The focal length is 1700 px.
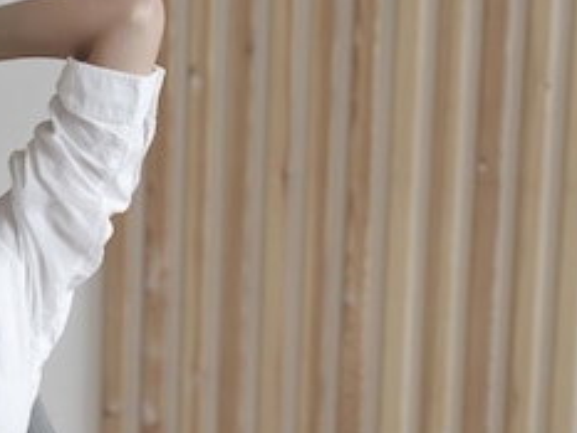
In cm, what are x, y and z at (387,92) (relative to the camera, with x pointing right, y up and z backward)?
(22, 27, -382)

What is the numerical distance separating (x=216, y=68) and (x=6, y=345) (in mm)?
1986

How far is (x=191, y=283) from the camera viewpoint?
393 cm

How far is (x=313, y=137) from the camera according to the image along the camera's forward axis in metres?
3.83

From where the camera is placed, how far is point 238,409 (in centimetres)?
393

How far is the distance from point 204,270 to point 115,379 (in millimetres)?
348

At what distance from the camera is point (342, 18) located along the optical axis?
12.5 ft

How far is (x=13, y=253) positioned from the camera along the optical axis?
203 cm

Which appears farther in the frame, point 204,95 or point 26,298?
point 204,95

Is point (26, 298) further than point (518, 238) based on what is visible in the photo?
No

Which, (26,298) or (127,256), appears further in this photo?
(127,256)

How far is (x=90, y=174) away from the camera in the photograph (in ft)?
6.78

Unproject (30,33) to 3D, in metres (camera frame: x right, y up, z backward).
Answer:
(-0.34, 0.24, -2.21)

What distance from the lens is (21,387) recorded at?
77.7 inches

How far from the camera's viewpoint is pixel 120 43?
215 cm

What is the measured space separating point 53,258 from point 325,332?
6.17 feet

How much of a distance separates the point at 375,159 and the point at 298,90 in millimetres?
233

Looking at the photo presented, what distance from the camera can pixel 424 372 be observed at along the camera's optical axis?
3.84 meters

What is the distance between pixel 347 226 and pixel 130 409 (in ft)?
2.29

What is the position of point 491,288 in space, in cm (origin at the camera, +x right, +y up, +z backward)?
(44, -16, -377)

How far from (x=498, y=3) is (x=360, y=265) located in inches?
25.2
